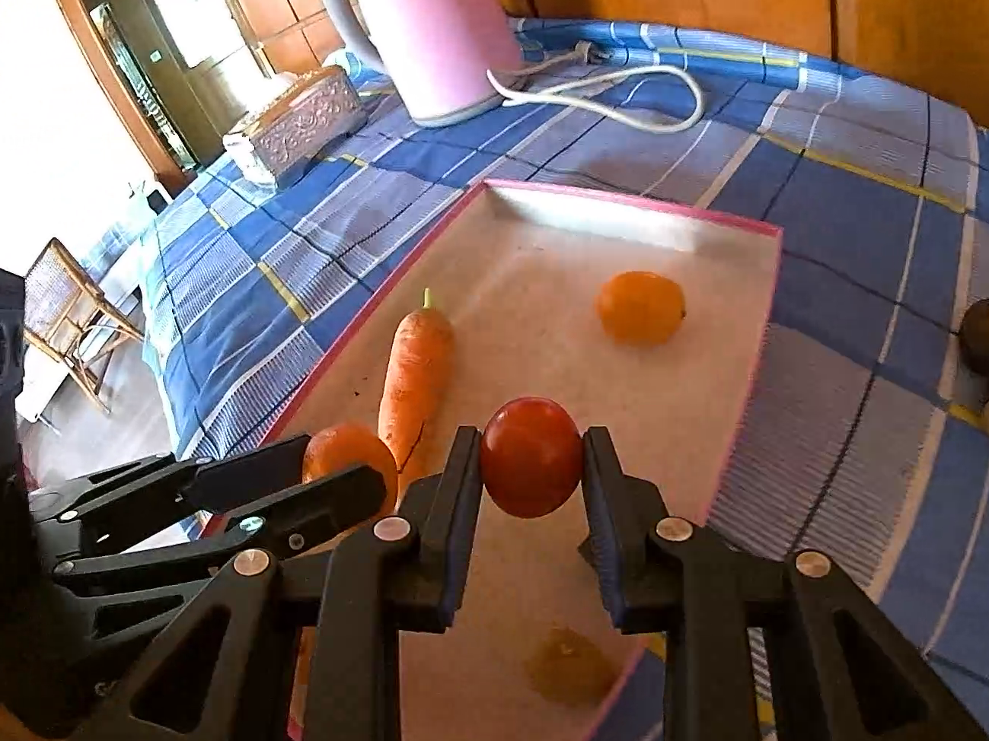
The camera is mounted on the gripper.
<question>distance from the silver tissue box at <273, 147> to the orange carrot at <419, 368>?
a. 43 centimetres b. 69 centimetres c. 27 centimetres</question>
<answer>a</answer>
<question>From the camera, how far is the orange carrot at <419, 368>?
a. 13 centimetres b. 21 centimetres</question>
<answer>b</answer>
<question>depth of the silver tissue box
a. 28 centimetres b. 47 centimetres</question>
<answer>b</answer>
